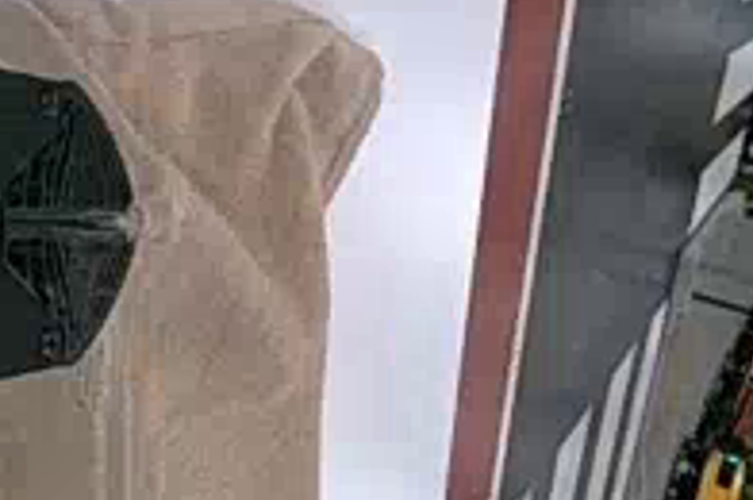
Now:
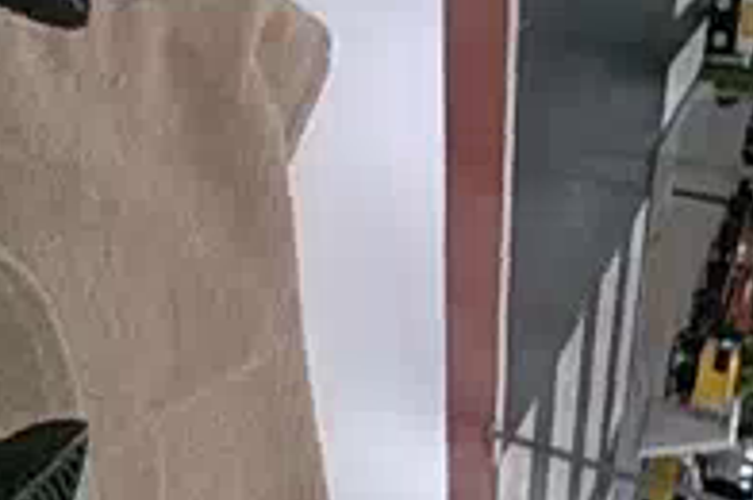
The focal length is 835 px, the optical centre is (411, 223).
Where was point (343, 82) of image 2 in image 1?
[386, 140]
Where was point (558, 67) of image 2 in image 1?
[594, 157]
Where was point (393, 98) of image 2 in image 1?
[437, 161]
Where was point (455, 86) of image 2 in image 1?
[490, 162]
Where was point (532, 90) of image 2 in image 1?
[565, 176]
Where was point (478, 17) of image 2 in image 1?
[521, 98]
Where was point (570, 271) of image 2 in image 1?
[582, 362]
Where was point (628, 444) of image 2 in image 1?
out of view
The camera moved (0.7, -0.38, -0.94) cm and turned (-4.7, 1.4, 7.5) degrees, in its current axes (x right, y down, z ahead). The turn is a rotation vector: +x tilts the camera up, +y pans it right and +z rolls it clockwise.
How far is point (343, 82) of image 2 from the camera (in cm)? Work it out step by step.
Match in image 1: (386, 140)
Lens distortion: small
Without the rotation = (386, 140) rotated by (4.7, -1.4, -7.5) degrees = (350, 76)
Parallax in x = 350 - 343 = 7 px, too small to triangulate
Depth by eye ~ 50.2 cm
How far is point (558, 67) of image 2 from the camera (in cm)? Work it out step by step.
Match in image 1: (594, 157)
Lens distortion: small
Without the rotation = (594, 157) rotated by (4.7, -1.4, -7.5) degrees = (560, 66)
Parallax in x = 560 - 558 = 2 px, too small to triangulate
Depth by eye ~ 379.7 cm
